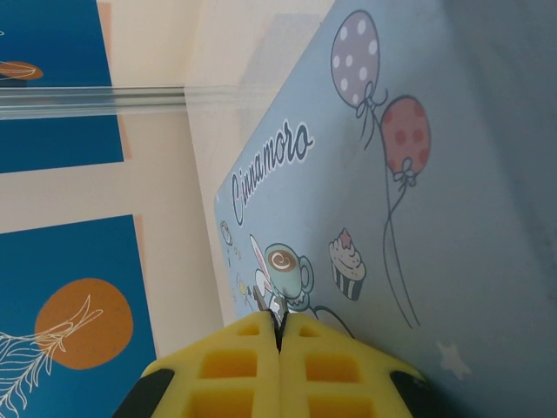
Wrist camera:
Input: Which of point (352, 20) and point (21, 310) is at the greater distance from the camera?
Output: point (21, 310)
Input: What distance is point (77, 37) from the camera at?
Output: around 495 mm
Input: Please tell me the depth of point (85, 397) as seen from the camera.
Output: around 612 mm
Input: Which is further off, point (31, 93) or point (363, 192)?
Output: point (31, 93)
